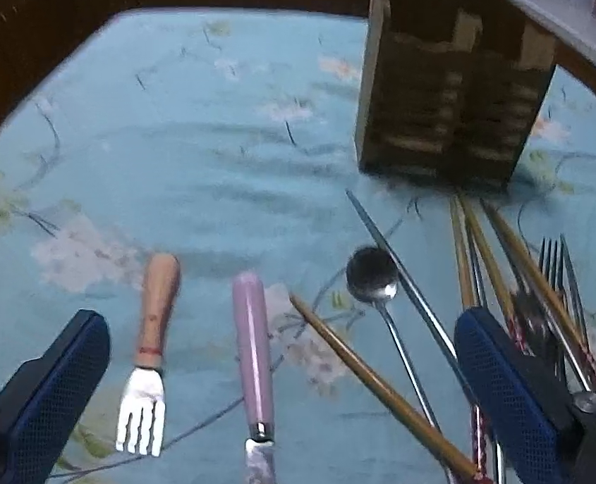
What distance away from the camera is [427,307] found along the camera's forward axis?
0.695 feet

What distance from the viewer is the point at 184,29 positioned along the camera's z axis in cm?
45.9

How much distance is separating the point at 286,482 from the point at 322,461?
0.052 feet

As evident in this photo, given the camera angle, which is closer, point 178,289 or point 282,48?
point 178,289

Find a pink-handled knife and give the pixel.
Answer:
[257,385]

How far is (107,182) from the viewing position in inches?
10.27

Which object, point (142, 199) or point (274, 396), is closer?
point (274, 396)

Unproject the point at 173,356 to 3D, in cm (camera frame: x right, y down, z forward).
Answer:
(-5.2, 4.9, 18.0)

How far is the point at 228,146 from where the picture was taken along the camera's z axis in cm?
30.0

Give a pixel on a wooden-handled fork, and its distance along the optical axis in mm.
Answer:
(151, 356), 178 mm

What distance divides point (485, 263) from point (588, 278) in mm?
71

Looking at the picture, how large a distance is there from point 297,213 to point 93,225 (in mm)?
117

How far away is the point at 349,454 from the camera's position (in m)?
0.154

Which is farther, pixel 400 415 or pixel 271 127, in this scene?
pixel 271 127

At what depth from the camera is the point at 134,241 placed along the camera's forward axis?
227 mm

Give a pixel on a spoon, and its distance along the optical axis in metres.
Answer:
[373, 275], 0.223 metres

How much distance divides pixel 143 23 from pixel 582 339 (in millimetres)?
538

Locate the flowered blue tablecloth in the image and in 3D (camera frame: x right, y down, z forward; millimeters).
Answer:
[193, 145], at (-72, -66, 298)

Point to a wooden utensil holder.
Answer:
(454, 103)

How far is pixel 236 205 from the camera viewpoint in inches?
10.06

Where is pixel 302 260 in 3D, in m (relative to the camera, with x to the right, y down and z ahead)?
(0.003, 0.009, 0.227)

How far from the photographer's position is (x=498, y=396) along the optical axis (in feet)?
0.266
